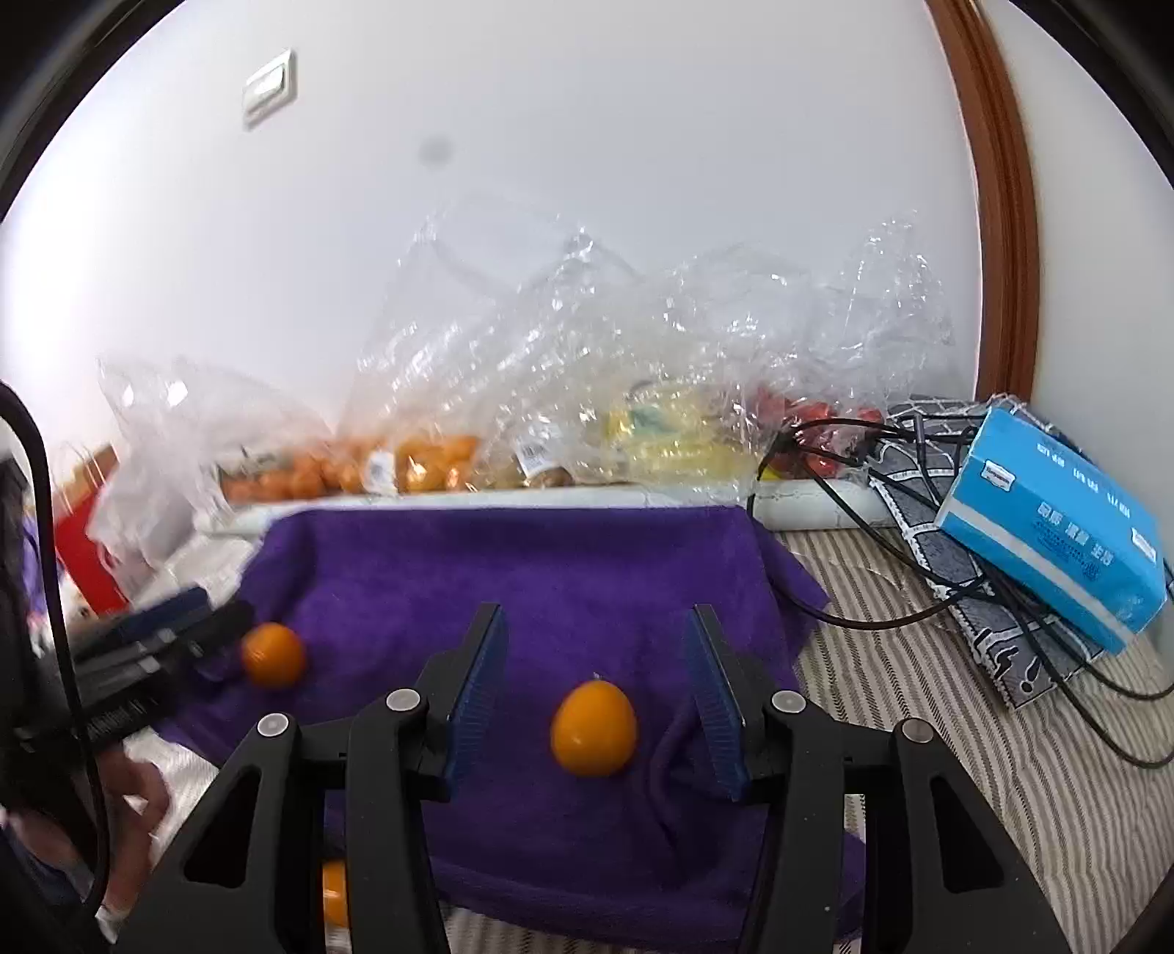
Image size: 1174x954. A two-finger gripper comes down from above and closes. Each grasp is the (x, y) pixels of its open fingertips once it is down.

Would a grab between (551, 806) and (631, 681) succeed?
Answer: Yes

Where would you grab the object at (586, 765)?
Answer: [[528, 757], [663, 728]]

